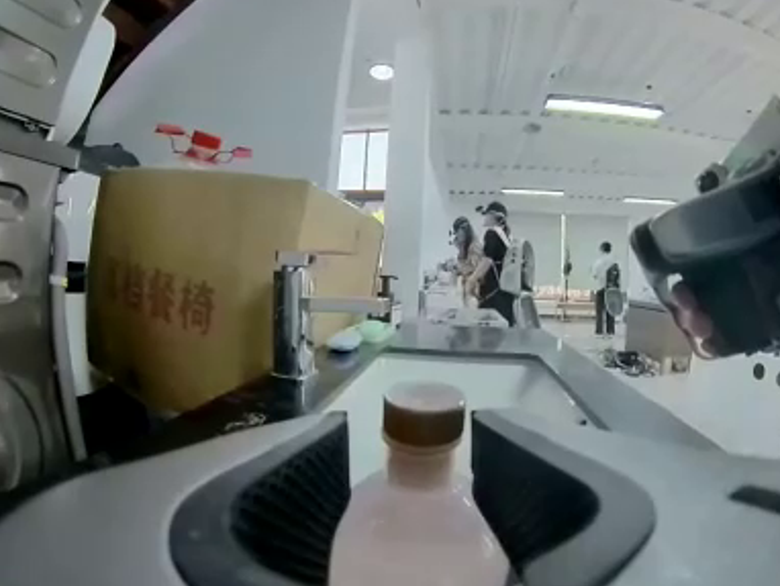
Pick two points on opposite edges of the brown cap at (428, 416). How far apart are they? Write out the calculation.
True size ≈ 2.7 cm
Edges: (384, 416), (464, 416)
Apparent size = 464 - 384 = 80 px
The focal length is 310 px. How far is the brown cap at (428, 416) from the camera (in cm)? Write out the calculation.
Distance from the camera = focal length · true size / apparent size = 310 · 2.7 / 80 = 10.5 cm
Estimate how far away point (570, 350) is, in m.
0.589
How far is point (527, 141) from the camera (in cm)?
403.7
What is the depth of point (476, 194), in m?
4.851
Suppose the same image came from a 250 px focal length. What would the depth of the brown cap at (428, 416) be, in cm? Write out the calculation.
Distance from the camera = focal length · true size / apparent size = 250 · 2.7 / 80 = 8.4 cm
